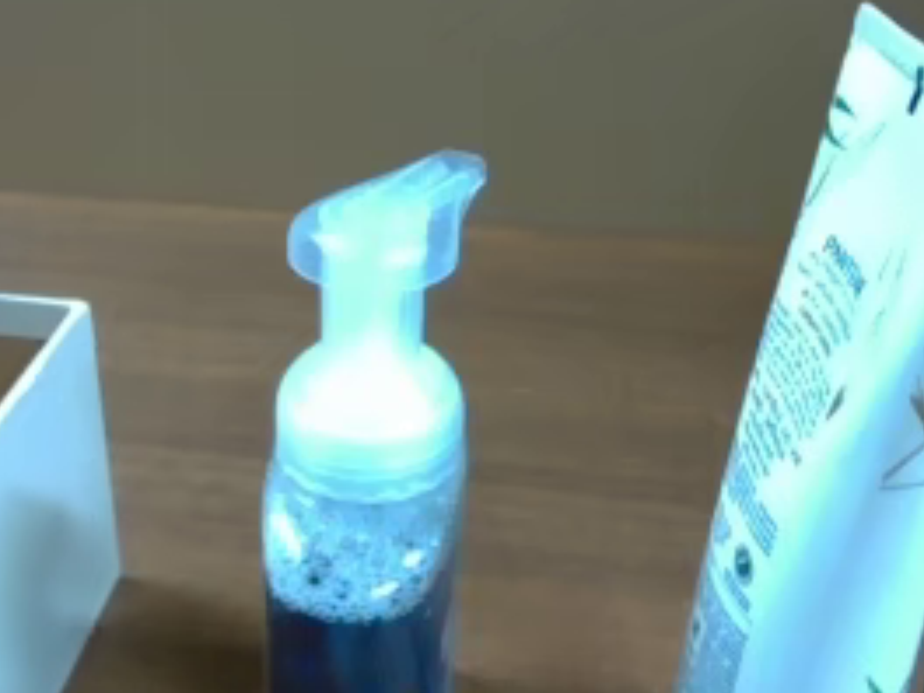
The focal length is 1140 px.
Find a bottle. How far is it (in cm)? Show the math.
Location: (369, 453)
Opposite edges: (268, 481), (460, 493)
Span in pixels = √((460 − 268)² + (493 − 481)²) = 192 px
Actual span ≈ 4.3 cm
Depth = focal length × actual span / span in pixels = 1140 × 4.3 / 192 = 25.5 cm
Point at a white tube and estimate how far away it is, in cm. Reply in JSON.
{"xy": [852, 446], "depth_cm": 21.4}
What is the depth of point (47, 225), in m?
0.62
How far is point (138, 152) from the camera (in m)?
0.65
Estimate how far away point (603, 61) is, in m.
0.59
